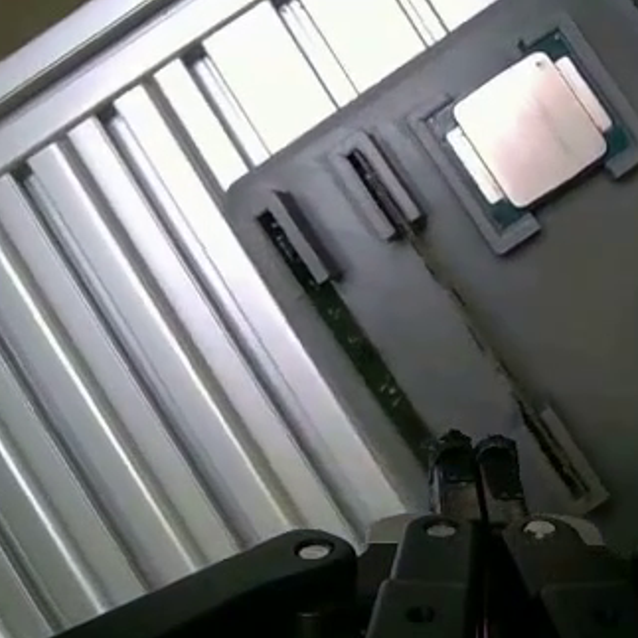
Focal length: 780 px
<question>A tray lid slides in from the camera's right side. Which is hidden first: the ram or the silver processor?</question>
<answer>The silver processor</answer>
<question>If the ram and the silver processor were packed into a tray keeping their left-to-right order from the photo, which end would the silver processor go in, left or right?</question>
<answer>Right</answer>
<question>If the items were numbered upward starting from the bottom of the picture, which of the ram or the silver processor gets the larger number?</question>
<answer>The silver processor</answer>
